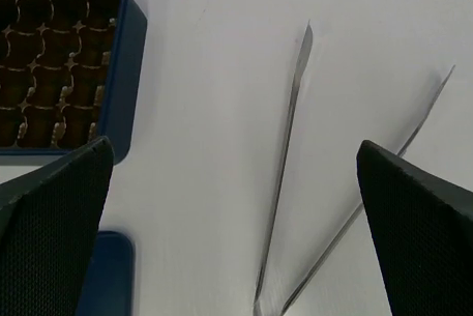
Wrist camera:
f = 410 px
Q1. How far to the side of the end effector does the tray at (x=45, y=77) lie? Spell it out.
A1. left: twenty centimetres

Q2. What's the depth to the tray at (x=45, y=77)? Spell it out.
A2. forty-one centimetres

